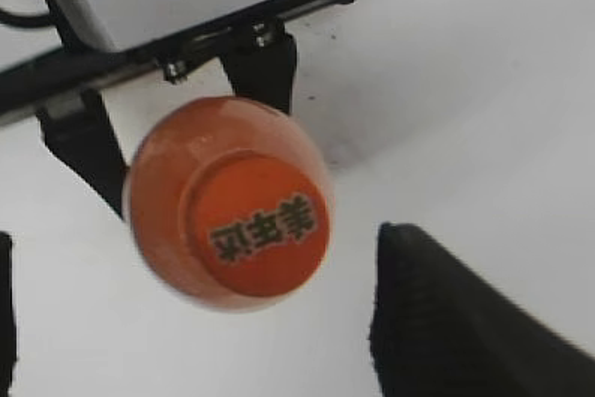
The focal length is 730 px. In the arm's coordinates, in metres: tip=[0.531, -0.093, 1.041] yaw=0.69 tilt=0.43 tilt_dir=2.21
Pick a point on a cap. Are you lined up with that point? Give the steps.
Cap: at (257, 220)
Spot straight below the gripper: (194, 259)
Gap right in the picture ≈ 0.013 m
Gap up in the picture ≈ 0.008 m
Picture right, in the arm's axes = (cos(yaw), sin(yaw)) = (cos(0.69), sin(0.69)) = (0.771, 0.637)
Picture up, in the arm's axes = (-sin(yaw), cos(yaw)) = (-0.637, 0.771)
Move = gap right * picture right + gap up * picture up = 0.013 * (0.771, 0.637) + 0.008 * (-0.637, 0.771) = (0.005, 0.014) m
Goal = tip + move = (0.531, -0.093) + (0.005, 0.014) = (0.536, -0.079) m
Distance to move = sqrt(0.005^2 + 0.014^2) = 0.015 m
Lined up (within 0.02 m)? 0.015 < 0.02, so yes
